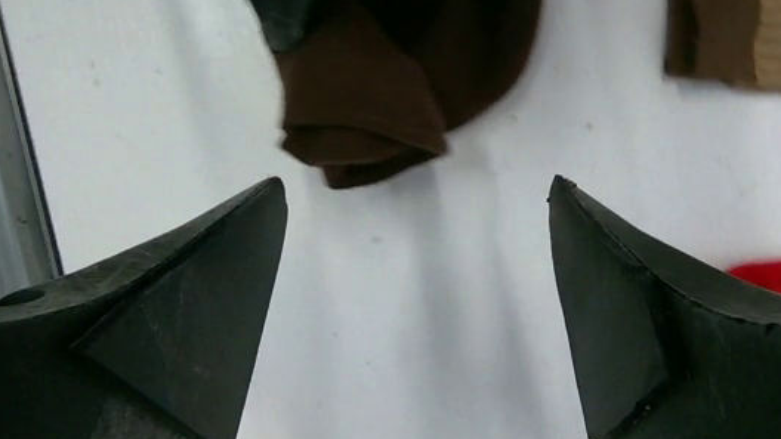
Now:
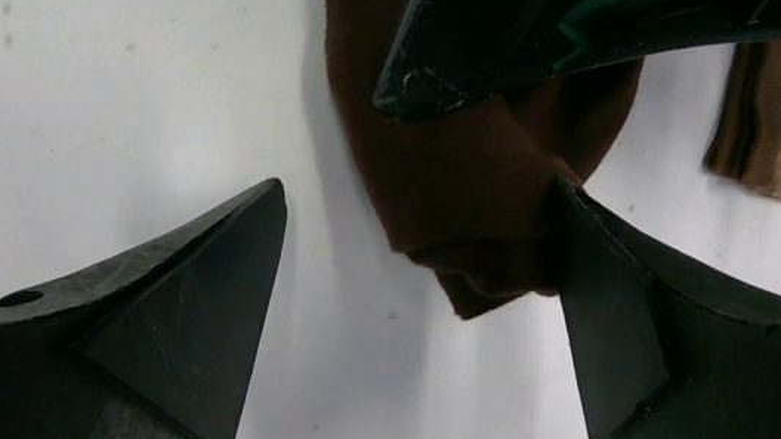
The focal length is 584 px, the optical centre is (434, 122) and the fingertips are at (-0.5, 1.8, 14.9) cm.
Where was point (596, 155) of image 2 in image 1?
[516, 64]
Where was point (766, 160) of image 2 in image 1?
[732, 53]
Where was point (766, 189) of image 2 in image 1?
[751, 84]
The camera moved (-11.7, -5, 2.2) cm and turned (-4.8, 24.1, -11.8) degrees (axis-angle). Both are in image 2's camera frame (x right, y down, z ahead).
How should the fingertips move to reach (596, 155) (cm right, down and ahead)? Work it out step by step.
Match in image 1: (516, 64)
Lens distortion: small
Without the rotation = (516, 64) rotated by (4.8, -24.1, 11.8) degrees = (283, 4)
Shift in x = 283 - 596 = -313 px
Pixels from centre = 283 - 434 = -151 px
Depth = (focal length * move right - pixels from centre * move ahead) / shift = (584 * (-11.7) - (-151) * 2.2) / (-313) = (-6832.8 - (-332.2)) / (-313) = -6500.6 / (-313) = 20.8 cm
Right of the camera = (x - centre x) * depth / focal length = (596 - 434) * 20.8 / 584 = 5.8 cm
Down from the camera = (y - centre y) * depth / focal length = (155 - 122) * 20.8 / 584 = 1.2 cm
Offset = (right, down, depth) - fingertips = (5.8, 1.2, 20.8) - (-0.5, 1.8, 14.9) = (6.3, -0.6, 5.9) cm
Between the fingers? no
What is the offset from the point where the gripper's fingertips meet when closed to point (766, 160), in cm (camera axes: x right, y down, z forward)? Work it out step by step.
Match in image 1: (732, 53)
Lens distortion: small
Without the rotation = (732, 53) rotated by (4.8, -24.1, 11.8) degrees = (478, 46)
Shift in x = 478 - 766 = -288 px
Pixels from centre = 478 - 434 = 44 px
Depth = (focal length * move right - pixels from centre * move ahead) / shift = (584 * (-11.7) - 44 * 2.2) / (-288) = (-6832.8 - 96.8) / (-288) = -6929.6 / (-288) = 24.1 cm
Right of the camera: about 13.9 cm
Down from the camera: about 1.6 cm
Offset = (right, down, depth) - fingertips = (13.9, 1.6, 24.1) - (-0.5, 1.8, 14.9) = (14.4, -0.2, 9.2) cm
Between the fingers? no
